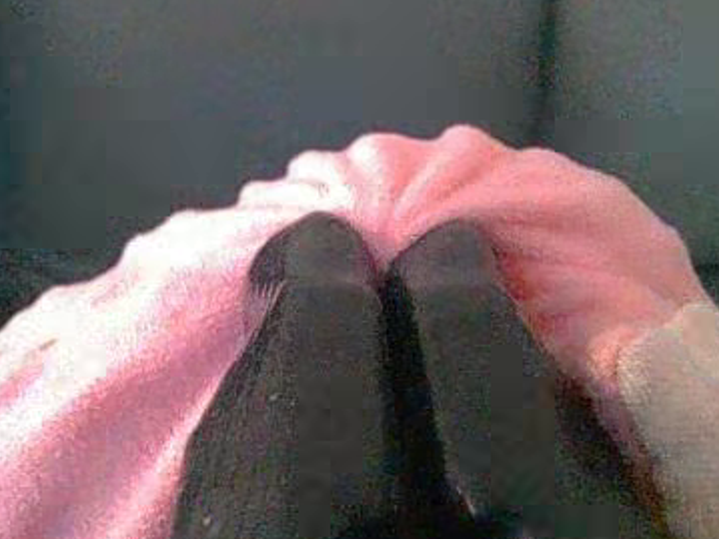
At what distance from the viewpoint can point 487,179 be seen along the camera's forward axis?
11.6 centimetres

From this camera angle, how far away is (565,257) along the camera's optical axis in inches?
4.25

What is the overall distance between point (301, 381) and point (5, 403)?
0.191ft

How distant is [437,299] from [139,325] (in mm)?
45

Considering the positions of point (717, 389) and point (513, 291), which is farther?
point (513, 291)

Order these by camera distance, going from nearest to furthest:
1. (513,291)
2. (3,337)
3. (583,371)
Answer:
(583,371)
(513,291)
(3,337)

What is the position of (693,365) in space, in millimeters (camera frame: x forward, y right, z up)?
(76, 30, -9)

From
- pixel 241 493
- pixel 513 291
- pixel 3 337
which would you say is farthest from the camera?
pixel 3 337

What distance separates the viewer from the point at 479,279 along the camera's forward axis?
3.18 inches

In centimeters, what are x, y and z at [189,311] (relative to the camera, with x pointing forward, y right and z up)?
(10.5, -2.2, -0.5)

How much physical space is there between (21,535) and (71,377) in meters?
0.020

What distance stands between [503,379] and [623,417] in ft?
0.050

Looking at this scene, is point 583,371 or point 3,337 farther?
point 3,337

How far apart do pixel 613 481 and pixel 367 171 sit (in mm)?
64

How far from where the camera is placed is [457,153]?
120 millimetres

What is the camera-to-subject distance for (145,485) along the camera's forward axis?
0.298ft

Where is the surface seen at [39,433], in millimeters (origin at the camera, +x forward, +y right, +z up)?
(94, -38, -19)

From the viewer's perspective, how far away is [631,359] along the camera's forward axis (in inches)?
2.97

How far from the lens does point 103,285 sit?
0.124 metres

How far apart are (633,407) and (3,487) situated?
6.8cm

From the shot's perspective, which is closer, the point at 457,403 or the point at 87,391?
the point at 457,403

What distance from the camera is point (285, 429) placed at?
6.1cm

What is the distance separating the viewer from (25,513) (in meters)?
0.090
